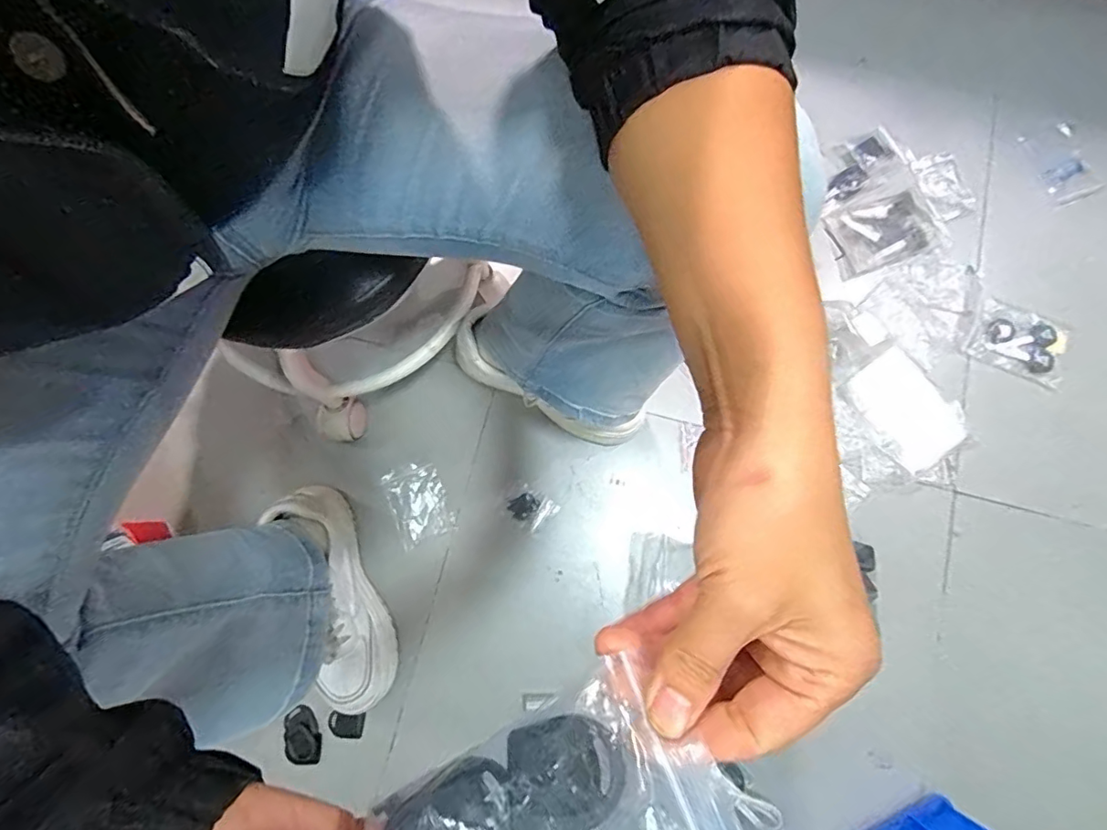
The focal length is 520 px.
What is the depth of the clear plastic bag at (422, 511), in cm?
64.2
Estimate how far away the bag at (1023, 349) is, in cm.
70.0
